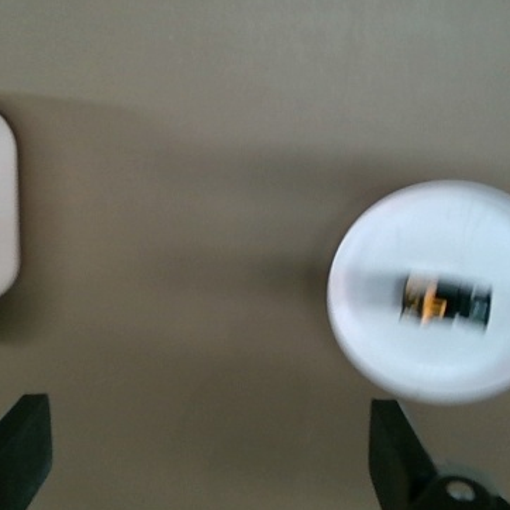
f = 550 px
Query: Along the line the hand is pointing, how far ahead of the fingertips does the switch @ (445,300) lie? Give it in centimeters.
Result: 25.7
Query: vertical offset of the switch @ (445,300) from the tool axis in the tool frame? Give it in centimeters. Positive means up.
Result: -3.8
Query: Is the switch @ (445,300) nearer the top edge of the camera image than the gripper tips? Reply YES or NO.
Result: YES
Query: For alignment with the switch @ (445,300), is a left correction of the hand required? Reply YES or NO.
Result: NO
